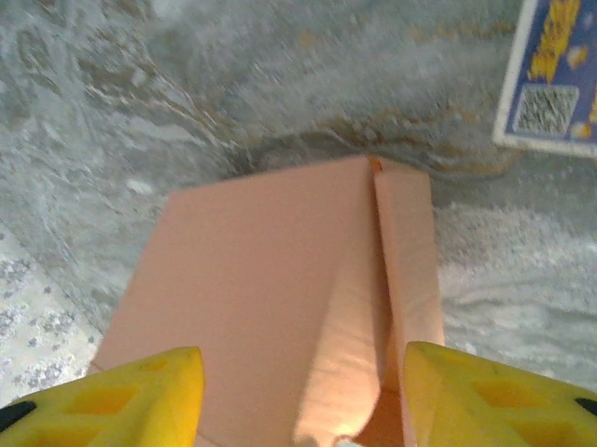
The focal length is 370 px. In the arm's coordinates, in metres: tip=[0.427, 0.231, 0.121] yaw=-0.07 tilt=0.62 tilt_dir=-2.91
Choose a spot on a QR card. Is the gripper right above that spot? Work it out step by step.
QR card: pixel (550, 75)
Where the gripper would land: (375, 265)
Error right in the picture ≈ 0.030 m
Error up in the picture ≈ 0.057 m
Picture right, in the arm's axes = (cos(yaw), sin(yaw)) = (cos(-0.07), sin(-0.07)) = (0.998, -0.070)
Picture up, in the arm's axes = (-sin(yaw), cos(yaw)) = (0.070, 0.998)
Move = error right · picture right + error up · picture up = 0.030 · (0.998, -0.070) + 0.057 · (0.070, 0.998) = (0.034, 0.055) m
Goal = tip + move = (0.427, 0.231) + (0.034, 0.055) = (0.461, 0.286) m
Distance to move = √(0.034² + 0.055²) = 0.065 m
Lined up (within 0.02 m)? 0.065 ≥ 0.02, so no
